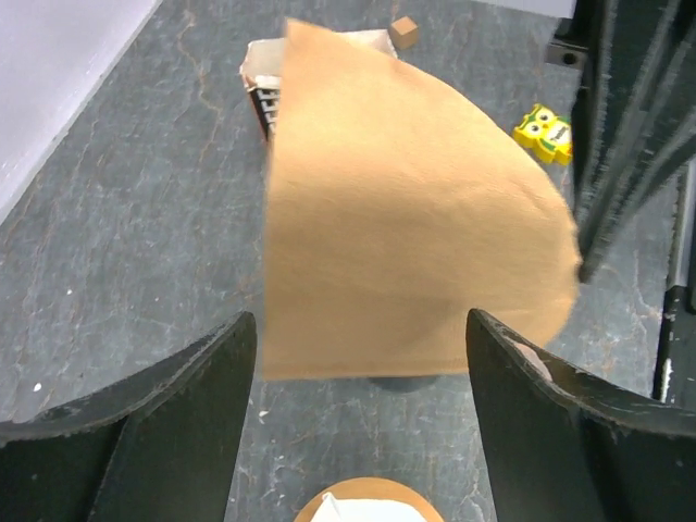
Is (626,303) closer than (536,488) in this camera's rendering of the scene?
No

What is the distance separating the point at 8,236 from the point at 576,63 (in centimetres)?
59.0

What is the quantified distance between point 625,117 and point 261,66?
37.1 centimetres

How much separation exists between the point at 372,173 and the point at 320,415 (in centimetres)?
34.9

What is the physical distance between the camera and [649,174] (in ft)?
0.45

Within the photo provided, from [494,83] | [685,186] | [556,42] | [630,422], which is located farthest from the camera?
[494,83]

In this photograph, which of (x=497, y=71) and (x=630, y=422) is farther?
(x=497, y=71)

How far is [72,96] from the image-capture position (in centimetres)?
60.5

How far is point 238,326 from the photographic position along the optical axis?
0.420 feet

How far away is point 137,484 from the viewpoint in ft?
0.23

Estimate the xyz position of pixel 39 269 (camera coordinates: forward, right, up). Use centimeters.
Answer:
(51.6, -33.2, -0.9)

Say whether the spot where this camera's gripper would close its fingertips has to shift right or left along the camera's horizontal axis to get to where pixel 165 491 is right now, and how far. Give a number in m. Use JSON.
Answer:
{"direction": "left", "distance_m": 0.034}

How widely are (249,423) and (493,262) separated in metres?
0.35

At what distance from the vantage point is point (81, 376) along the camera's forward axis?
0.47 meters

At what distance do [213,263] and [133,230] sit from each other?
105 mm

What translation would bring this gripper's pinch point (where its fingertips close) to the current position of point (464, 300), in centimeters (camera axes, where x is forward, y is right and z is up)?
(0.2, 3.4, 0.6)

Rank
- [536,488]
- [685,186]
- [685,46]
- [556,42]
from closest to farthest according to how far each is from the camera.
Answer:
1. [536,488]
2. [685,46]
3. [556,42]
4. [685,186]

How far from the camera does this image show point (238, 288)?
0.49 metres

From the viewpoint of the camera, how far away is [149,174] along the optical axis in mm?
554

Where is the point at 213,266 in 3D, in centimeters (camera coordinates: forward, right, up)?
(50.0, -14.1, -0.6)

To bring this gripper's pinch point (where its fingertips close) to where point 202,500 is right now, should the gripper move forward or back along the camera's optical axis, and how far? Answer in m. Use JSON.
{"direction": "back", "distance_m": 0.051}

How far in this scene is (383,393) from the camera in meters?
0.43

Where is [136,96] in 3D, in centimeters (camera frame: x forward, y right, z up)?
(60.5, -26.8, 20.9)

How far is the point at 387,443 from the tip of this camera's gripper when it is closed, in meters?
0.31

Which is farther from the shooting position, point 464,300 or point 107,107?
point 107,107

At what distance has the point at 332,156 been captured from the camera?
125mm

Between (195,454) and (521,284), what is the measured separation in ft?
0.35
